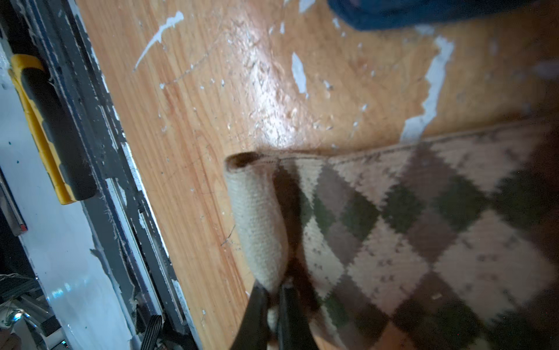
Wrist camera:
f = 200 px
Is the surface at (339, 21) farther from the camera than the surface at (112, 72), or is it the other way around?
surface at (112, 72)
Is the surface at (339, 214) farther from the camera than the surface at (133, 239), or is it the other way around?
surface at (133, 239)
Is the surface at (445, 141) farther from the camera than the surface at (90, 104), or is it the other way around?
surface at (90, 104)
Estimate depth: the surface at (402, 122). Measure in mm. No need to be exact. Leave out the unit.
67
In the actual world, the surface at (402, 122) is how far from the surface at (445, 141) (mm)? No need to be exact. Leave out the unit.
14
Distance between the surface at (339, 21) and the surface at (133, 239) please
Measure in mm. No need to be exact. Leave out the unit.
223
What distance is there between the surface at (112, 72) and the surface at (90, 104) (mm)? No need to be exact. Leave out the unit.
53
